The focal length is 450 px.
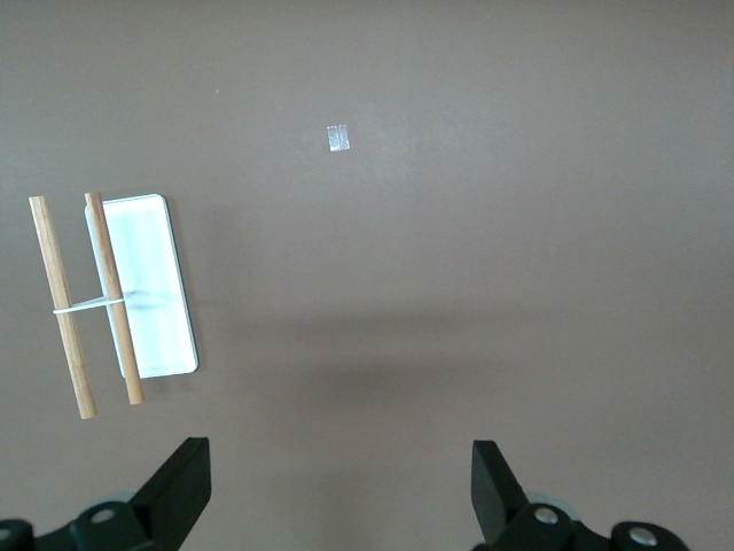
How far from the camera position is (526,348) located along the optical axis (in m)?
0.584

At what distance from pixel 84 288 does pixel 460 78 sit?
1.847 ft

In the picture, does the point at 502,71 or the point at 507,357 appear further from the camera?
the point at 507,357

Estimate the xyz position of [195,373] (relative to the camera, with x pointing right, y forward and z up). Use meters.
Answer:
(-0.241, 0.609, -0.128)

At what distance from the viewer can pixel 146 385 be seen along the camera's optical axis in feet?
2.016

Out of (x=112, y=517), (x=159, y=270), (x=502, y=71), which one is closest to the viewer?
(x=112, y=517)

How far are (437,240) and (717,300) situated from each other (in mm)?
366

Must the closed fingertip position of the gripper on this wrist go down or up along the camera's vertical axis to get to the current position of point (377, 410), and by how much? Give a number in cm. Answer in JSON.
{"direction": "down", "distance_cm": 11.5}

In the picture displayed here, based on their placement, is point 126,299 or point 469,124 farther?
point 126,299

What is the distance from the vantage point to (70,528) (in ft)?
0.329

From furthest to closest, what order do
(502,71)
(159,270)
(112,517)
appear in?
(159,270) > (502,71) > (112,517)

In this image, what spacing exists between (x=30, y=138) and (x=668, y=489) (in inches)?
38.24

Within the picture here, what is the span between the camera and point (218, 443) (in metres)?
0.623

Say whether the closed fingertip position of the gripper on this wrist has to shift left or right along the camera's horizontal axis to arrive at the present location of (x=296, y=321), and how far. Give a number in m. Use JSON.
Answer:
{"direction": "left", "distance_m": 0.088}

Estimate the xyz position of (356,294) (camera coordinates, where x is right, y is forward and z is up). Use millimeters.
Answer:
(-19, 583, -18)

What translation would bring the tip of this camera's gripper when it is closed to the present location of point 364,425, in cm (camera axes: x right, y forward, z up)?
(0.1, 44.5, -13.6)

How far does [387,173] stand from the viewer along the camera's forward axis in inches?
21.98

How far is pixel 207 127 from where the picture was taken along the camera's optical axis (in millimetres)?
559

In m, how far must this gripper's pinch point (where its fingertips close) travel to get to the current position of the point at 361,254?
0.421

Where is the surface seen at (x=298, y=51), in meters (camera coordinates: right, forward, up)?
(-0.088, 0.540, 0.280)

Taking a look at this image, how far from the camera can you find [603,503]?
611 millimetres

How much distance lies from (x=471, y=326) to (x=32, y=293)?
597 millimetres

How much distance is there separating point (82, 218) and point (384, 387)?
461 mm

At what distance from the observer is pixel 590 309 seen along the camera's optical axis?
572 millimetres

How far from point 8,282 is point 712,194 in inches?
36.45

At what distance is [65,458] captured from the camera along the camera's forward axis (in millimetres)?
637

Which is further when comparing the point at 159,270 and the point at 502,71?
the point at 159,270
